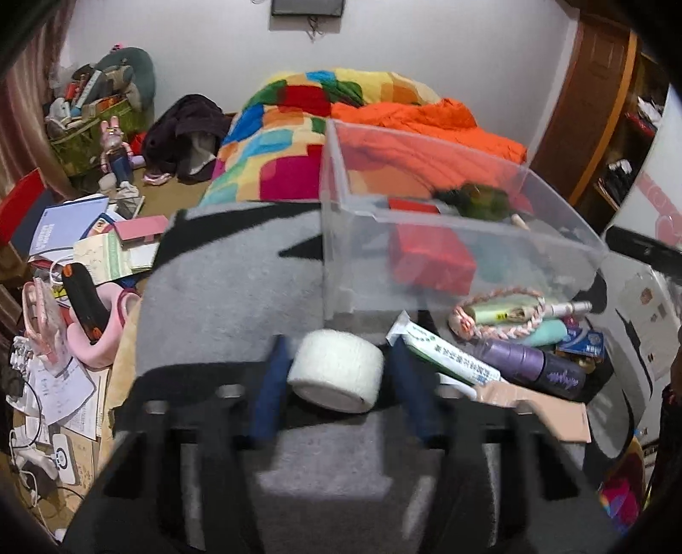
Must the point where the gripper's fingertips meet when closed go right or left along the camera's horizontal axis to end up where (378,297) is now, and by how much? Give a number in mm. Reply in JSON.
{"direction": "right", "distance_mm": 22}

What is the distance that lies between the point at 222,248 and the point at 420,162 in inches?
8.04

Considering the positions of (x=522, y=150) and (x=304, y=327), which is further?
(x=522, y=150)

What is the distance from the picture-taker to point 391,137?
22.3 cm

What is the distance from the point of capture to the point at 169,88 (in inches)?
41.21

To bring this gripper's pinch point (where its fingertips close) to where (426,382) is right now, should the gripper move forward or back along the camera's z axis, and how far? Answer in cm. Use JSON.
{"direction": "back", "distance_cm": 4.9}

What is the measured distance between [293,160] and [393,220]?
0.384 meters

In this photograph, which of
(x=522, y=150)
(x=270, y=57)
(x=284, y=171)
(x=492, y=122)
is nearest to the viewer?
(x=284, y=171)

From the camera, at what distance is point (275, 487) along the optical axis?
8.5cm

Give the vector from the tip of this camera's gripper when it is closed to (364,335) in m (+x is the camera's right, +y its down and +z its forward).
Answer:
(0.014, 0.000, 0.020)

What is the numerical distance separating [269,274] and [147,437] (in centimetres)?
13.0

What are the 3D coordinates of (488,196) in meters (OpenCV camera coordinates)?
(0.159, -0.086, 0.242)

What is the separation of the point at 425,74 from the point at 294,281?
6.115 ft

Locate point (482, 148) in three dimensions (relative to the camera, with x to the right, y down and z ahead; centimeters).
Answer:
(32.6, -29.3, 48.9)

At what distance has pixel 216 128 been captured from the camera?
0.663 meters

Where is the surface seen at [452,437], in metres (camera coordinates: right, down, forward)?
(0.029, 0.043, 0.055)

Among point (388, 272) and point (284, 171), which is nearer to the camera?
point (388, 272)

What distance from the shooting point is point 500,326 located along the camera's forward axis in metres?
0.148

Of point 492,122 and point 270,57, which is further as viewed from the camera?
point 492,122

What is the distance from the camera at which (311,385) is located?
9.5 centimetres

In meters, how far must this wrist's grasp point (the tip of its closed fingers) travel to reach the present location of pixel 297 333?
0.028

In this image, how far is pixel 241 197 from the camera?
375 millimetres

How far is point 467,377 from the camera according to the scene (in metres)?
0.126

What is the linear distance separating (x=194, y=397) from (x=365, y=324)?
10.6 centimetres

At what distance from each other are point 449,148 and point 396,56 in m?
1.602

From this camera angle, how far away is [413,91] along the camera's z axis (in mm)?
722

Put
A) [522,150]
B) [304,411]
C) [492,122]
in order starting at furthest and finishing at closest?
[492,122] > [522,150] > [304,411]
